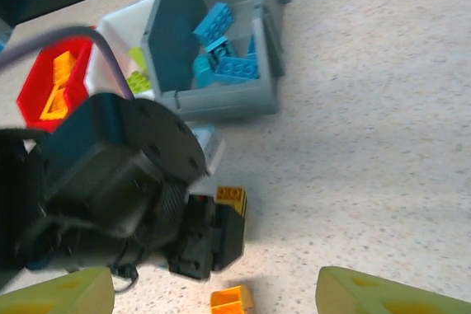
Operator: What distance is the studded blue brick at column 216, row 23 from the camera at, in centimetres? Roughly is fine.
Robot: 48 cm.
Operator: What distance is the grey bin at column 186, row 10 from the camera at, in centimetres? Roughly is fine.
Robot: 48 cm.
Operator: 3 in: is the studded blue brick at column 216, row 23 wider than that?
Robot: No.
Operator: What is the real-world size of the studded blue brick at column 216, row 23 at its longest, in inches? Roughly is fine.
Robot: 3 in.
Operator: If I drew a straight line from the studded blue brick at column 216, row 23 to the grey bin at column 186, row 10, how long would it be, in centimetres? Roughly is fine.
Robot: 5 cm.
